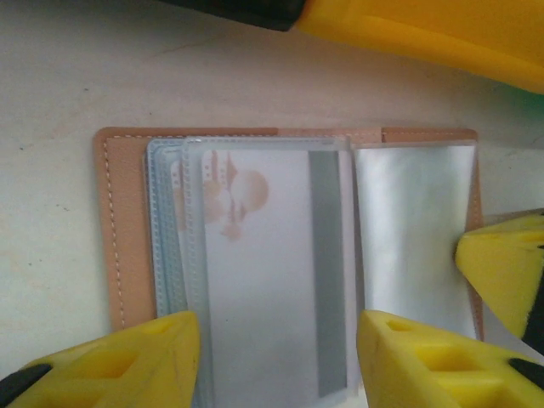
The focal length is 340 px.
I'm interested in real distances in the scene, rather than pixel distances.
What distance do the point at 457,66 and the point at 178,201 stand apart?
10.4 centimetres

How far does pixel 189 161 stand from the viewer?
0.104 metres

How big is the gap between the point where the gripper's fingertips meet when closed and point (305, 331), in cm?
3.0

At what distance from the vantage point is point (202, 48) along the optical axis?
0.109m

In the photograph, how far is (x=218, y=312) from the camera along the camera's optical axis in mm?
107

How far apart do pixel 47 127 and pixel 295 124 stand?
7.8 centimetres

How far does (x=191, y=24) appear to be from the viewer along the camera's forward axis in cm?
10.8

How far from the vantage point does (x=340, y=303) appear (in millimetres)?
125

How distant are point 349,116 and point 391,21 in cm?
4.1

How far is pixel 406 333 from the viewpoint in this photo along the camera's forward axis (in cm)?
7.5

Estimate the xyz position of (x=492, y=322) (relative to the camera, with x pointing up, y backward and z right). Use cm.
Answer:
(-5.9, -16.3, 10.9)

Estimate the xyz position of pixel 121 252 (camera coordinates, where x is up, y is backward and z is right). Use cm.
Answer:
(-1.5, -10.2, -4.6)

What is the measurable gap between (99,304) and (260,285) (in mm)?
50

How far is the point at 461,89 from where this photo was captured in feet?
0.501

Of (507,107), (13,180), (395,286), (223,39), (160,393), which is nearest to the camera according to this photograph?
(160,393)

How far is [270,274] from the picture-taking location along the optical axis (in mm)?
113

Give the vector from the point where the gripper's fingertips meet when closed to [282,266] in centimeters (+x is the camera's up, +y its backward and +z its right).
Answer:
(1.3, -2.1, 0.2)

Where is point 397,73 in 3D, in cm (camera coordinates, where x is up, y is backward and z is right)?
(5.4, -13.9, 5.2)

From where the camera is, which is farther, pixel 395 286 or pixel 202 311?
pixel 395 286

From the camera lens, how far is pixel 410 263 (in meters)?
0.139

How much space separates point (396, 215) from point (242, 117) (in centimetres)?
7.2

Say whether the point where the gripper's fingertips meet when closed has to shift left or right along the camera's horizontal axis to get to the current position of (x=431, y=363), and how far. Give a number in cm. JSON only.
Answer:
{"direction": "right", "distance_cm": 3.3}

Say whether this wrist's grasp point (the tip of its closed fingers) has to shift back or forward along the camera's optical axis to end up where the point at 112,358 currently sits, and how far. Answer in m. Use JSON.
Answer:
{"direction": "back", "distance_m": 0.022}

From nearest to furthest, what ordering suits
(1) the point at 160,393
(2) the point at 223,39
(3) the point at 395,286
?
(1) the point at 160,393
(2) the point at 223,39
(3) the point at 395,286

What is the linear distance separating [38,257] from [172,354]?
0.172 ft

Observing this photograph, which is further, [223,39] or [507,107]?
[507,107]

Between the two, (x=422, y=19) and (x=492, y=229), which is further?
(x=492, y=229)
